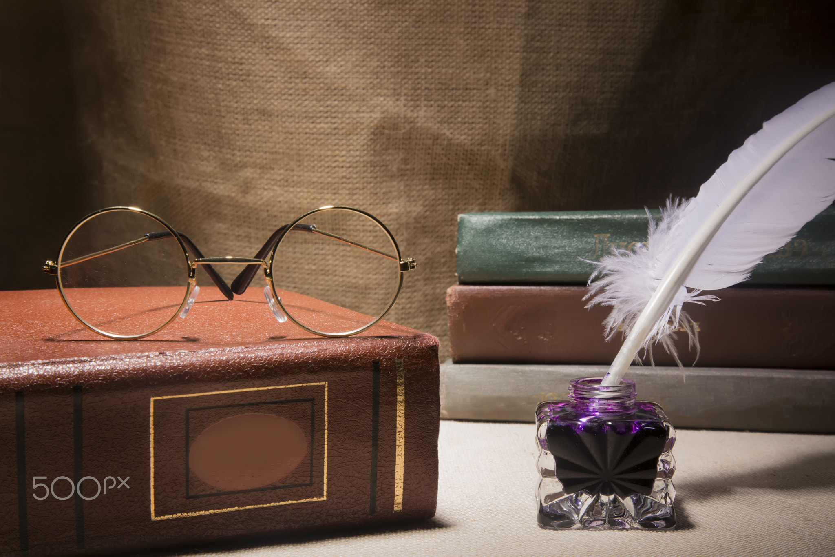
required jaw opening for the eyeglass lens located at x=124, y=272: 1.9 inches
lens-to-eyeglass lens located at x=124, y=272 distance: 11.9 inches
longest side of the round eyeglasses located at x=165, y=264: 5.6 inches
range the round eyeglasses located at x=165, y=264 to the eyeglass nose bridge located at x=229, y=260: 1.4 inches
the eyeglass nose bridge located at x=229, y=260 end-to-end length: 1.0 inches
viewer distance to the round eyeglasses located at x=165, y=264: 11.9 inches
